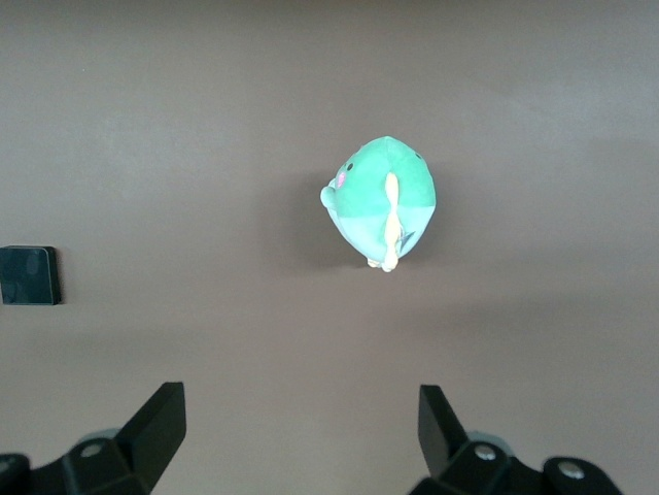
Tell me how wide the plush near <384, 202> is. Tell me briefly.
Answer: I'd estimate 112 millimetres.
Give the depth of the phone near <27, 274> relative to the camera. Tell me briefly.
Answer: Estimated at 555 millimetres.
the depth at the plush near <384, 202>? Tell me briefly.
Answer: The depth is 375 millimetres.
